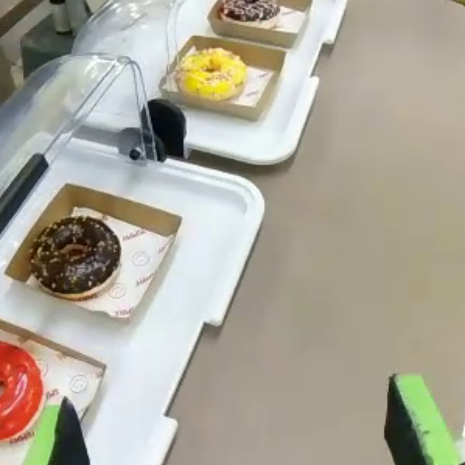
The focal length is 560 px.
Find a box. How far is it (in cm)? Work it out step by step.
Position in the image: (266, 62)
Edge pixels: (172, 63), (275, 87)
Span in pixels = sqrt((275 - 172)^2 + (87 - 63)^2) = 106 px
True span ≈ 14.1 cm
Distance = focal length * true span / span in pixels = 560 * 14.1 / 106 = 74.5 cm
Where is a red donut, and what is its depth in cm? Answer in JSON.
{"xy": [0, 367], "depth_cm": 47.8}
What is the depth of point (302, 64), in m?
0.77
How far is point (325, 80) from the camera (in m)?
0.76
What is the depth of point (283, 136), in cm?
66.7
